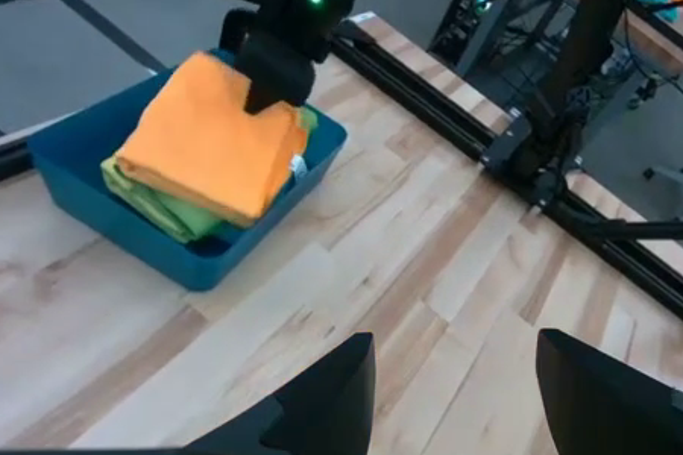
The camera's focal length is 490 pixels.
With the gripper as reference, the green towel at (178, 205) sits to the left.
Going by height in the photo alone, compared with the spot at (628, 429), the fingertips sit higher.
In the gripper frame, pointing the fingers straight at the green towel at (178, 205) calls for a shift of 22cm left and 4cm down.
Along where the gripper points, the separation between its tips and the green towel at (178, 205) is 33cm.
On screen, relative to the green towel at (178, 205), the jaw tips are lower.
